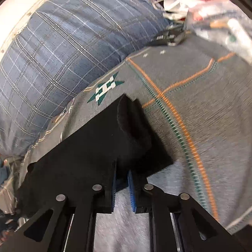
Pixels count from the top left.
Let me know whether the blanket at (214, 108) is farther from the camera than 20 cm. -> Nope
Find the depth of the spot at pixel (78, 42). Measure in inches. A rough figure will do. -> 12 in
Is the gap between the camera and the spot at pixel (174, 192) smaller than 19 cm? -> Yep
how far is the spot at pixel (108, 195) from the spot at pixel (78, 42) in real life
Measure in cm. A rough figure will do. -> 43 cm
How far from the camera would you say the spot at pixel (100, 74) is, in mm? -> 395 mm
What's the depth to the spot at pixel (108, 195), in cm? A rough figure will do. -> 7 cm
